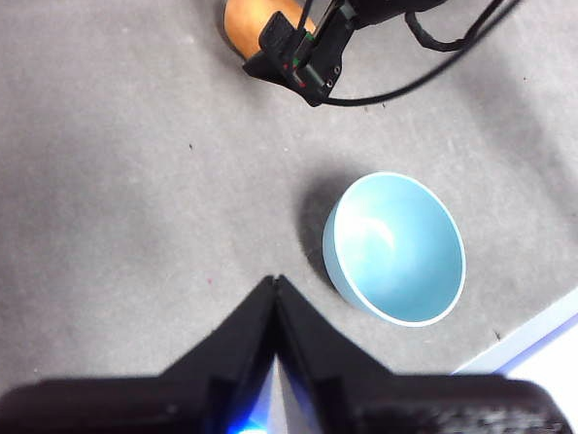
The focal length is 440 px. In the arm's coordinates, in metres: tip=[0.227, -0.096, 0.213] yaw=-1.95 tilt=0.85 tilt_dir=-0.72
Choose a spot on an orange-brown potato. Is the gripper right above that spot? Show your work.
Orange-brown potato: at (255, 0)
Going straight down, the gripper lands at: (168, 364)
Error right in the picture ≈ 0.036 m
Error up in the picture ≈ 0.285 m
Picture right, in the arm's axes = (cos(yaw), sin(yaw)) = (cos(-1.95), sin(-1.95)) = (-0.370, -0.929)
Picture up, in the arm's axes = (-sin(yaw), cos(yaw)) = (0.929, -0.370)
Move = error right × picture right + error up × picture up = 0.036 × (-0.370, -0.929) + 0.285 × (0.929, -0.370) = (0.251, -0.139) m
Target = tip + move = (0.227, -0.096) + (0.251, -0.139) = (0.478, -0.235) m
Distance to move = √(0.251² + (-0.139)²) = 0.287 m
Lined up (within 0.02 m)? 0.287 ≥ 0.02, so no
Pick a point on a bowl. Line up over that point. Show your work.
Bowl: at (393, 244)
Going straight down, the gripper lands at: (168, 364)
Error right in the picture ≈ 0.186 m
Error up in the picture ≈ 0.102 m
Picture right, in the arm's axes = (cos(yaw), sin(yaw)) = (cos(-1.95), sin(-1.95)) = (-0.370, -0.929)
Picture up, in the arm's axes = (-sin(yaw), cos(yaw)) = (0.929, -0.370)
Move = error right × picture right + error up × picture up = 0.186 × (-0.370, -0.929) + 0.102 × (0.929, -0.370) = (0.026, -0.211) m
Target = tip + move = (0.227, -0.096) + (0.026, -0.211) = (0.253, -0.307) m
Distance to move = √(0.026² + (-0.211)²) = 0.213 m
Lined up to begin with (within 0.02 m)? 0.213 ≥ 0.02, so no
